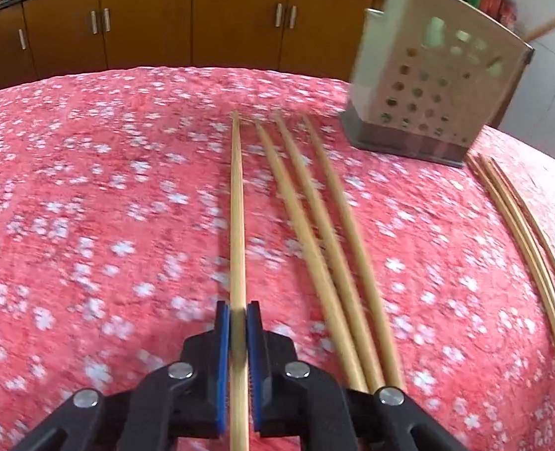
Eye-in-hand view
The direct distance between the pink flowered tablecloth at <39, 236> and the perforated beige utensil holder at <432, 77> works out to 11.1 in.
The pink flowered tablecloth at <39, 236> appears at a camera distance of 5.2 in.
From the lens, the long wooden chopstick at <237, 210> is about 6.5 in away.
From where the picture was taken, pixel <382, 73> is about 7.5 in away.
